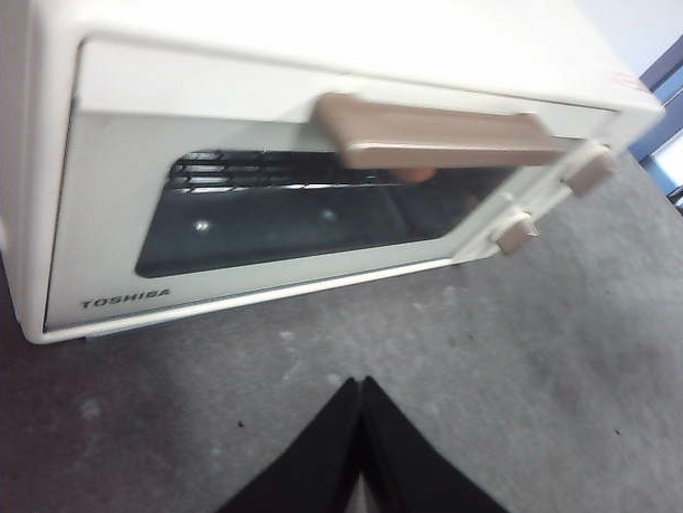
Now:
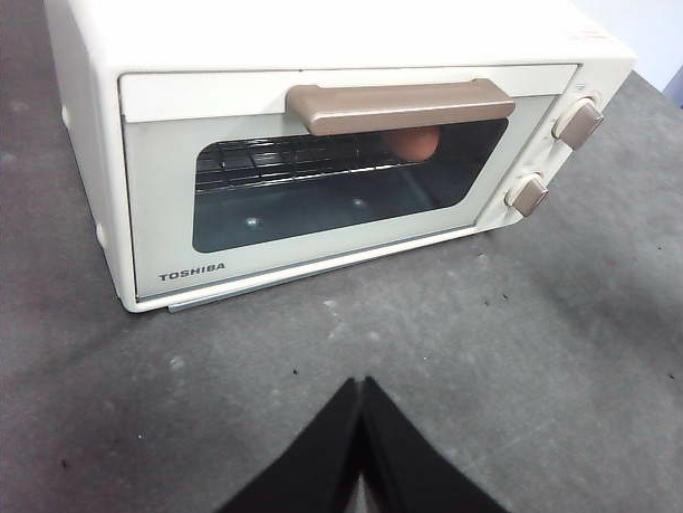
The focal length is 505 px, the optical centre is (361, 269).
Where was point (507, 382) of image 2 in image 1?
[470, 439]
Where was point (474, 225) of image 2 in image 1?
[451, 257]
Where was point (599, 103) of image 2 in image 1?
[611, 152]
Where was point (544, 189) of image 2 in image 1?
[533, 230]
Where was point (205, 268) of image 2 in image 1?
[144, 295]
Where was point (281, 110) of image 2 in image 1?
[303, 119]
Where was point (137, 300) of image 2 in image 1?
[45, 328]
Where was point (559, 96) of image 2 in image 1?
[582, 141]
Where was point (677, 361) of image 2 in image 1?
[622, 417]
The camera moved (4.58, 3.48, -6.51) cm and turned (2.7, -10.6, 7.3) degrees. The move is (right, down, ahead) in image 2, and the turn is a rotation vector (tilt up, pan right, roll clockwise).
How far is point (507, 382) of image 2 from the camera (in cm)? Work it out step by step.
Same point in image 1: (470, 439)
Lens distortion: small
Without the rotation = (470, 439) rotated by (-2.7, 10.6, -7.3) degrees = (600, 455)
Parallax in x = 600 - 507 = 93 px
Pixels from centre = 600 - 361 = 239 px
Depth = (focal length * move right - pixels from centre * move ahead) / parallax = (505 * 4.58 - 239 * (-6.51)) / 93 = (2312.9 - (-1555.89)) / 93 = 3868.79 / 93 = 41.6 cm
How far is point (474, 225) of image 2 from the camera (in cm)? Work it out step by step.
Same point in image 1: (451, 257)
Lens distortion: small
Without the rotation = (451, 257) rotated by (-2.7, 10.6, -7.3) degrees = (551, 263)
Parallax in x = 551 - 474 = 77 px
Pixels from centre = 551 - 361 = 190 px
Depth = (focal length * move right - pixels from centre * move ahead) / parallax = (505 * 4.58 - 190 * (-6.51)) / 77 = (2312.9 - (-1236.9)) / 77 = 3549.8 / 77 = 46.1 cm
